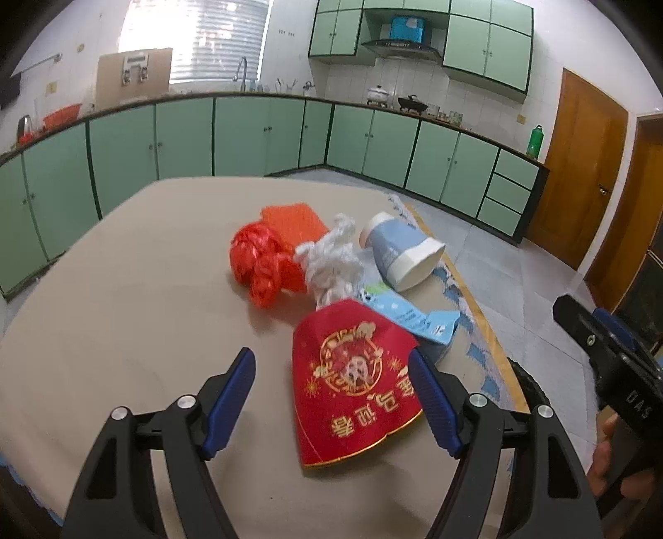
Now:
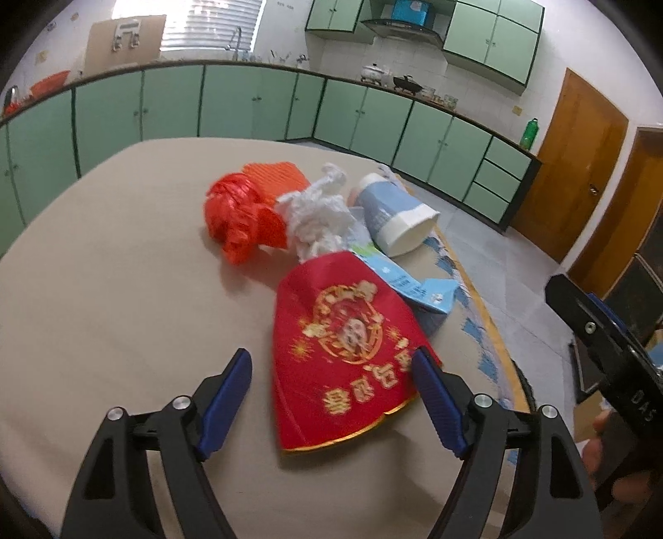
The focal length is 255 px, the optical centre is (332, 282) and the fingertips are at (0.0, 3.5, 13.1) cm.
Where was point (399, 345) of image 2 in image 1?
[400, 373]
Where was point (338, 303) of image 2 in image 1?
[339, 346]
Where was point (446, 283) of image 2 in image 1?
[448, 315]
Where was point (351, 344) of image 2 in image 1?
[353, 379]
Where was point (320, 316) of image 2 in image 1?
[324, 359]
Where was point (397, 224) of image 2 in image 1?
[404, 262]
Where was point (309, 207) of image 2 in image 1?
[323, 260]
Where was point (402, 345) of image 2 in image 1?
[403, 373]
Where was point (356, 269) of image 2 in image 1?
[359, 314]
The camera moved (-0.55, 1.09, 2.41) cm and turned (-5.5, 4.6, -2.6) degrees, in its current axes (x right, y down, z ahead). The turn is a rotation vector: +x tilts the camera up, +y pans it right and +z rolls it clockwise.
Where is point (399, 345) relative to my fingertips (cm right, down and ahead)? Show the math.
In image 1: (400, 373)
Lens distortion: too large to triangulate
Depth: about 11.4 cm
Right of the camera: about 3.2 cm
Down from the camera: about 3.0 cm
Offset = (right, down, depth) - fingertips = (3.2, 3.0, 11.4) - (0.0, 3.5, 13.1) = (3.2, -0.5, -1.7) cm
If I closed now, would that point be between the fingertips? maybe
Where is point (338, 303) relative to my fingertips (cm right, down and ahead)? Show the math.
In image 1: (339, 346)
Lens distortion: too large to triangulate
Depth: about 11.6 cm
Right of the camera = (x - centre x) * depth / focal length = (338 - 332) * 11.6 / 255 = 0.3 cm
Down from the camera = (y - centre y) * depth / focal length = (303 - 282) * 11.6 / 255 = 1.0 cm
Offset = (right, down, depth) - fingertips = (0.3, 1.0, 11.6) - (0.0, 3.5, 13.1) = (0.3, -2.5, -1.5) cm
If I closed now, would that point be between the fingertips? no
